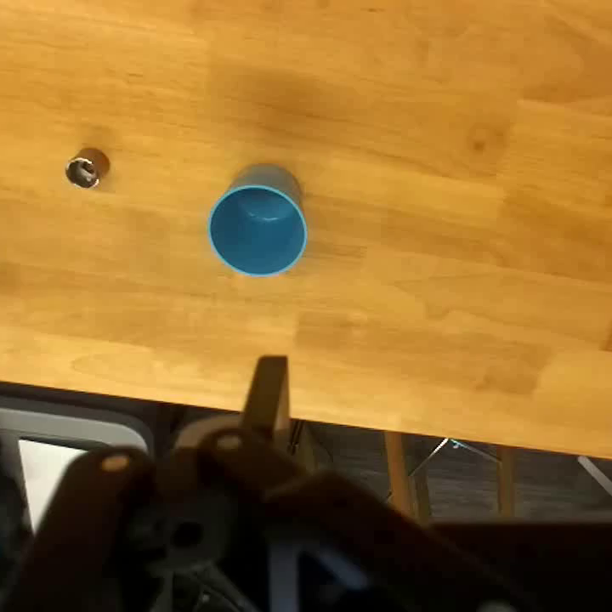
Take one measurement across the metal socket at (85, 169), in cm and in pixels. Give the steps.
Physical span ≈ 3.5 cm
Endpoints: (72, 183), (102, 153)
Apparent span = sqrt((102 - 72)^2 + (183 - 153)^2) = 42 px
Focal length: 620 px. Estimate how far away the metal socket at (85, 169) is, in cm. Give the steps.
Distance = focal length * physical span / apparent span = 620 * 3.5 / 42 = 51.7 cm
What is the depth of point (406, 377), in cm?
66.4
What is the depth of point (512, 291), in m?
0.607
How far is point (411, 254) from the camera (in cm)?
58.6
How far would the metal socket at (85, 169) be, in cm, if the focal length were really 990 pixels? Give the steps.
Distance = focal length * physical span / apparent span = 990 * 3.5 / 42 = 82.5 cm
